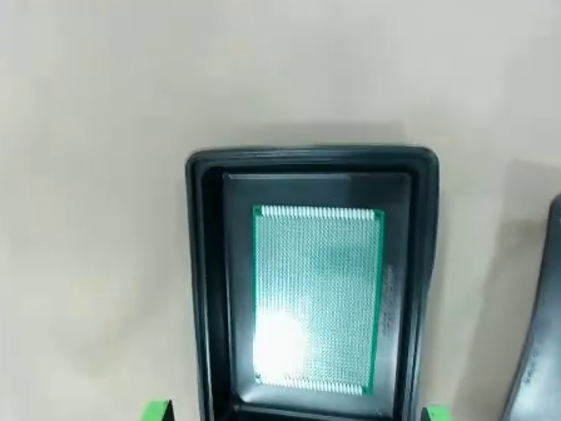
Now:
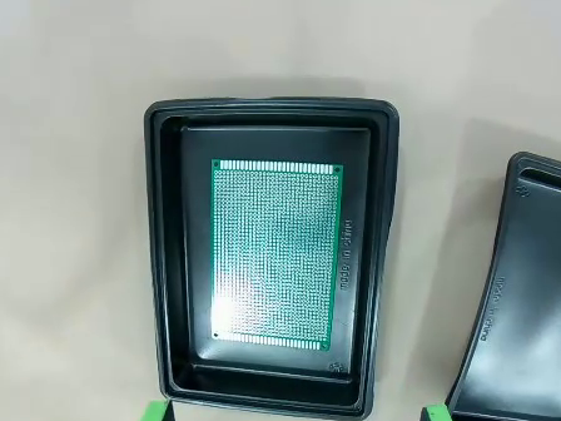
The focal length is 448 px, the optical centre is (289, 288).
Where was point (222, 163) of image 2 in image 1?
[263, 209]
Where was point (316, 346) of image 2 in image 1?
[358, 390]
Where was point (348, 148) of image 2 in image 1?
[389, 194]
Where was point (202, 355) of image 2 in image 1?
[244, 397]
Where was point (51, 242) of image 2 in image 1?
[96, 283]
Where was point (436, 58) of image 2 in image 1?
[475, 97]
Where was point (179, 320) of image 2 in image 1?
[222, 363]
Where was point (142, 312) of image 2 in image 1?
[185, 354]
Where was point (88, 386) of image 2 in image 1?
out of view
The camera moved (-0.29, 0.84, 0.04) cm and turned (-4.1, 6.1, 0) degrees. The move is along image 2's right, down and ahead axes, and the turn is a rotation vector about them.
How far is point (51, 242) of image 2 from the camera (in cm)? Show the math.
In image 1: (96, 283)
Lens distortion: too large to triangulate
Estimated depth ≈ 30.0 cm
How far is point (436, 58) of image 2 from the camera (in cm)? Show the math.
In image 1: (475, 97)
Lens distortion: too large to triangulate
Estimated depth ≈ 22.7 cm
